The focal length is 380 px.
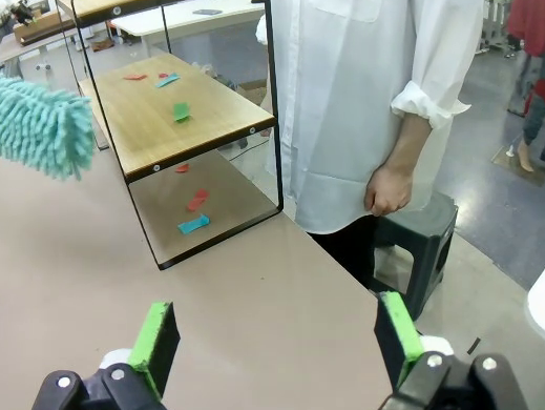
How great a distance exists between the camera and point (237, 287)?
0.474m

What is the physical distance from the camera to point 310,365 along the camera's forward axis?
386mm

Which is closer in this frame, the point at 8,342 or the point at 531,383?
the point at 8,342

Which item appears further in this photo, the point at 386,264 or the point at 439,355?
the point at 386,264

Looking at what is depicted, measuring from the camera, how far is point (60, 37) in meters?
1.839

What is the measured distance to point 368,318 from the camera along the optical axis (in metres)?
0.426

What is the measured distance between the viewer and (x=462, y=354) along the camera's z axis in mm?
1158

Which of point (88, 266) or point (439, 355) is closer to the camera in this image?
point (439, 355)

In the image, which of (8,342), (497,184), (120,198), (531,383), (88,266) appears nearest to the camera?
(8,342)

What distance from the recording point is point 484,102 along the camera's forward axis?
8.753 ft

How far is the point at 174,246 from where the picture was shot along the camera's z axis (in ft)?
1.755

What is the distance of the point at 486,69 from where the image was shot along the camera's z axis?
3.261 metres

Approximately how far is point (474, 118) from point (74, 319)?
2.796 m

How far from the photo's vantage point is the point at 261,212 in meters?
0.580

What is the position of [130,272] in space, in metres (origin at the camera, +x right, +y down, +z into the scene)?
(-0.197, 0.095, 0.499)

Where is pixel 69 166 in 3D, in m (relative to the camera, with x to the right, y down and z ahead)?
(-0.223, -0.042, 0.376)

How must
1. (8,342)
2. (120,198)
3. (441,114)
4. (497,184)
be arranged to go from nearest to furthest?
(8,342) < (441,114) < (120,198) < (497,184)

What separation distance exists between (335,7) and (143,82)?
347 millimetres

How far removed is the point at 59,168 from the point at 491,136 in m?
2.618

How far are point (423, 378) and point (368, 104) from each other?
57.4 centimetres

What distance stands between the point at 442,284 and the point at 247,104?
1.244 metres

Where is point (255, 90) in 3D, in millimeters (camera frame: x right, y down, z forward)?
(-118, -816, 2630)

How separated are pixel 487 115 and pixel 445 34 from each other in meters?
2.486
